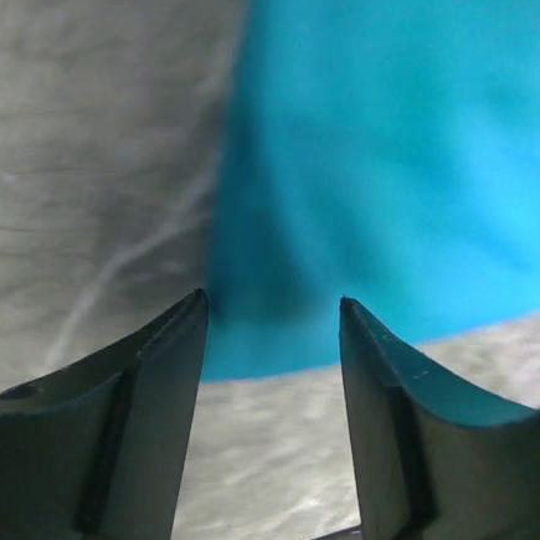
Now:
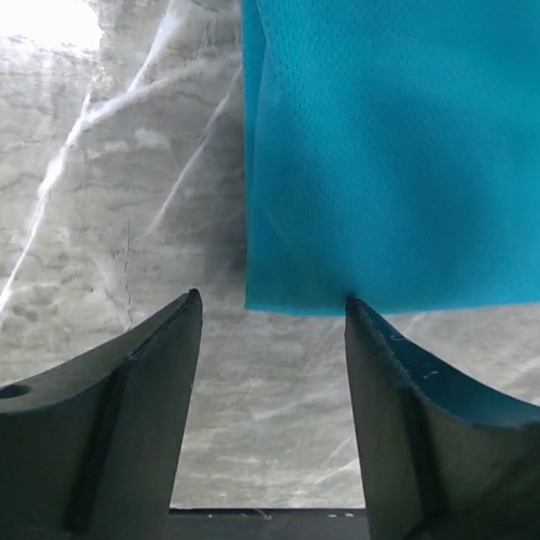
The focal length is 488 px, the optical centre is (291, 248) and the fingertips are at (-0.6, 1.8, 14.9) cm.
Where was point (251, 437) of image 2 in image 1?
[220, 503]
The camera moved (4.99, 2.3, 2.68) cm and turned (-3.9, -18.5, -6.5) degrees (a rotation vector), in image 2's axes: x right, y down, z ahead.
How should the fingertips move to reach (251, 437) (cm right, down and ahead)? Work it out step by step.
Match in image 1: (220, 503)
Lens distortion: small
Corrected for the turn = (220, 503) rotated by (3.9, 18.5, 6.5) degrees = (353, 461)
Disparity in x = 353 - 251 = 102 px
Pixels from centre = 353 - 291 = 62 px
Depth = (focal length * move right - pixels from centre * move ahead) / disparity = (488 * 4.99 - 62 * 2.68) / 102 = (2435.12 - 166.16) / 102 = 2268.96 / 102 = 22.2 cm
Right of the camera = (x - centre x) * depth / focal length = (251 - 291) * 22.2 / 488 = -1.8 cm
Down from the camera = (y - centre y) * depth / focal length = (437 - 248) * 22.2 / 488 = 8.6 cm
From the fingertips = (right, down, depth) - fingertips = (-1.8, 8.6, 22.2) - (-0.6, 1.8, 14.9) = (-1.2, 6.8, 7.3) cm
Would closing now pinch that exact spot? no
